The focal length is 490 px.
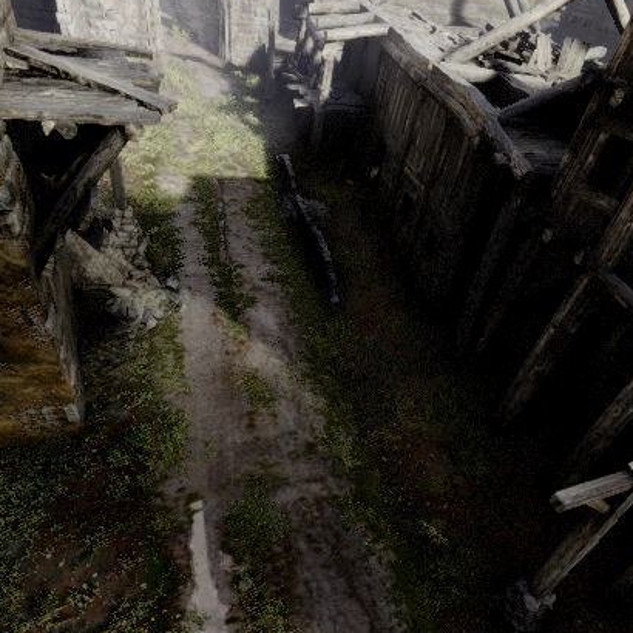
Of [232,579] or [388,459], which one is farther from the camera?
[388,459]

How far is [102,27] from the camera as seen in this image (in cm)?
2789

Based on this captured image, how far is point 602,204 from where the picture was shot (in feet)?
31.6

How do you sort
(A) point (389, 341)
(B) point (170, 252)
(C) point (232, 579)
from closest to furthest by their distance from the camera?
(C) point (232, 579)
(A) point (389, 341)
(B) point (170, 252)

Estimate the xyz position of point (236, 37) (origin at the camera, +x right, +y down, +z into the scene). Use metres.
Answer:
(-4.10, -15.02, 29.82)

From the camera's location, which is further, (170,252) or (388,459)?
(170,252)

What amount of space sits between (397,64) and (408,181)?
452cm

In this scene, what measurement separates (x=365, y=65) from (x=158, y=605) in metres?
21.5

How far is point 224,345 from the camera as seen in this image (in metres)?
13.7

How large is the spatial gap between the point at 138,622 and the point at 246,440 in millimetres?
4146

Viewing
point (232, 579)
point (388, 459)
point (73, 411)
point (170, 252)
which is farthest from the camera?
point (170, 252)

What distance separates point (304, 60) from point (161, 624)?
2354 centimetres

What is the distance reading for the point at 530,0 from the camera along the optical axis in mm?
40317

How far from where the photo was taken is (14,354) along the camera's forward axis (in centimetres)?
962

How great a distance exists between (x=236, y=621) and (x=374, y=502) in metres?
3.60

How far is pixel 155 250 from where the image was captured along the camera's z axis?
1671cm

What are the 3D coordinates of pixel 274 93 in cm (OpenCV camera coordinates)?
(-194, -1107, 2698)

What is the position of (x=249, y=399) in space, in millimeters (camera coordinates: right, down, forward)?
(-1597, 2104, 12263)

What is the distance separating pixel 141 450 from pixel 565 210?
35.0ft

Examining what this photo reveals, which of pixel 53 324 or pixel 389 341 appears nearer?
pixel 53 324

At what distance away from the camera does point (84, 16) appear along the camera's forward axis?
2757 cm

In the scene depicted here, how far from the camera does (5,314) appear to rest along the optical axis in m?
9.13

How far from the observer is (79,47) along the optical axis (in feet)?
38.7
